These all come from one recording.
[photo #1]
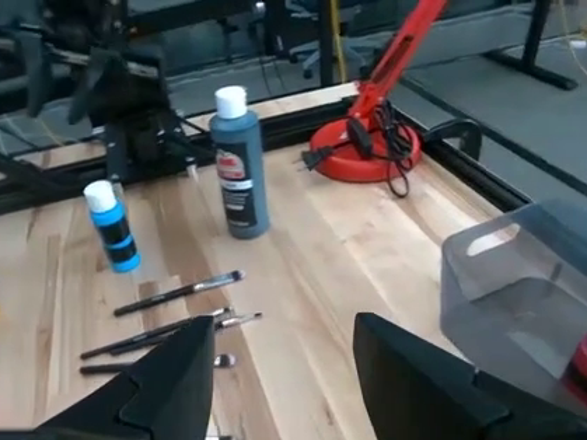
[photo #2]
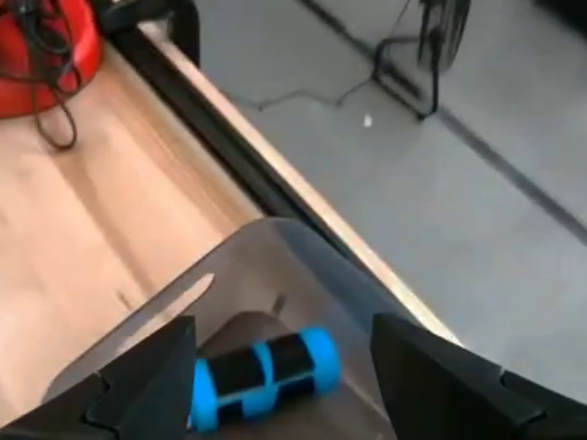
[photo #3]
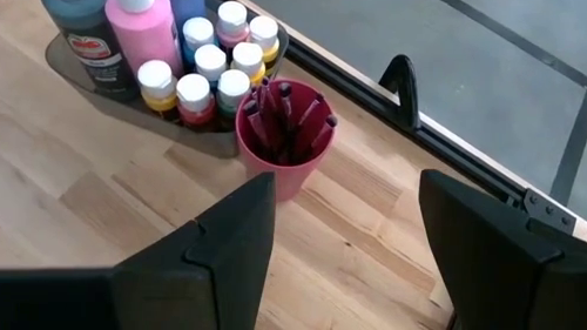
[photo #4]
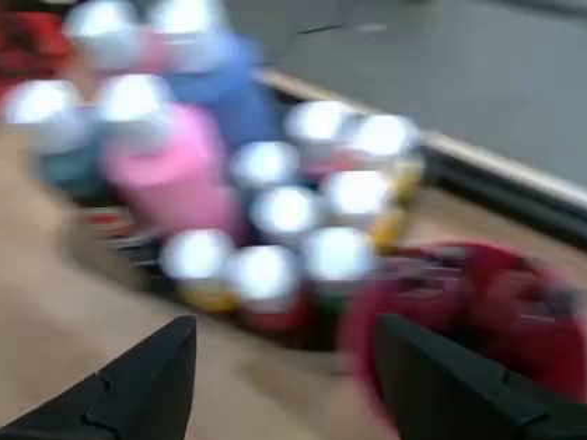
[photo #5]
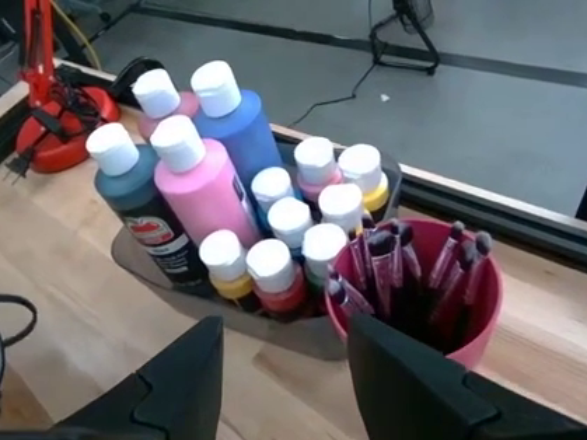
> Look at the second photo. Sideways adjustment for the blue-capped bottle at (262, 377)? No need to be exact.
left by 4 millimeters
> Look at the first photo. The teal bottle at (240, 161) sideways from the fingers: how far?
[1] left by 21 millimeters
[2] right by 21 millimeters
[1]
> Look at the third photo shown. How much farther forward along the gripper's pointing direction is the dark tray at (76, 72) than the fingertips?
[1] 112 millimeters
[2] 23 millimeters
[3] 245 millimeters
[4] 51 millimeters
[3]
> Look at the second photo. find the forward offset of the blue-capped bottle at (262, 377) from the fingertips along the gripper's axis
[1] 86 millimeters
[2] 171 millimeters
[1]
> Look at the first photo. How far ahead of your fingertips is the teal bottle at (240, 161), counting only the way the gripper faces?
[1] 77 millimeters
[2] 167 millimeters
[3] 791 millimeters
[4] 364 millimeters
[4]
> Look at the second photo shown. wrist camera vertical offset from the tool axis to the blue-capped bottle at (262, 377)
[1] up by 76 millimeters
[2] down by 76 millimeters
[2]
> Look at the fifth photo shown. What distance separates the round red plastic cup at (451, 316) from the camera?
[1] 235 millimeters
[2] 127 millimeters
[1]
